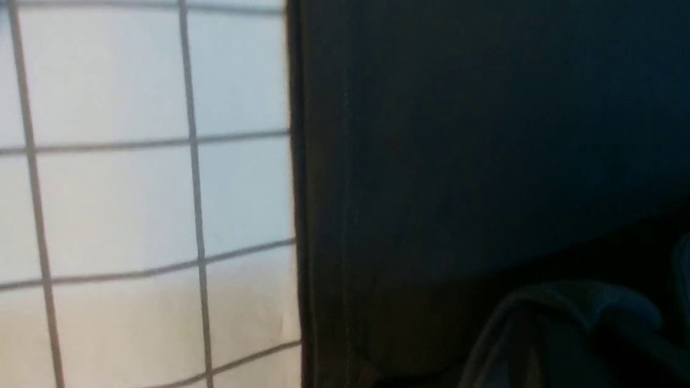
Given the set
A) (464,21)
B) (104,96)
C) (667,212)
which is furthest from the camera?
(667,212)

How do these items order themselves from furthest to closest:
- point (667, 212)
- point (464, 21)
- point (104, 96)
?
point (667, 212), point (464, 21), point (104, 96)

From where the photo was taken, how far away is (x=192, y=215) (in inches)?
7.68

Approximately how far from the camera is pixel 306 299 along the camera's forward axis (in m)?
0.219

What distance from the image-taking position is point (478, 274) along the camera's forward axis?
253 mm

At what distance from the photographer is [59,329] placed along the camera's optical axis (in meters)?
0.183

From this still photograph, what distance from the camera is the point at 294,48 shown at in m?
0.201

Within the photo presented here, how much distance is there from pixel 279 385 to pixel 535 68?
0.172 m

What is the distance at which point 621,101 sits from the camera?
0.274 metres

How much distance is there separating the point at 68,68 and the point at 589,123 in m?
0.221

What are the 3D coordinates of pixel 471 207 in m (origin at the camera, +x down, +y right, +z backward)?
(0.006, 0.055, -0.245)

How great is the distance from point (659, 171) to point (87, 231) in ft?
0.895

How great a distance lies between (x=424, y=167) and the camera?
0.231m

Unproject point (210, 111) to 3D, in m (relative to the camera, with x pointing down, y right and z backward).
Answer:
(-0.028, -0.046, -0.192)

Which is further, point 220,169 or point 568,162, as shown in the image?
point 568,162

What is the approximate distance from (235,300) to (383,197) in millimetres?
70

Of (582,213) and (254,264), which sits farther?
(582,213)

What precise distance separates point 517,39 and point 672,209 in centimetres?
14.2

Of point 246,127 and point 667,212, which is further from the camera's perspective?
point 667,212

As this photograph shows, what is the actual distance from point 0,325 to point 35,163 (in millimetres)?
51

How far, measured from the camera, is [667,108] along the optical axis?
28.7 centimetres

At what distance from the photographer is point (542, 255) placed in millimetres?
268

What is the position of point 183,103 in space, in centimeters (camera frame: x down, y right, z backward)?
(-3.0, -5.3, -18.8)
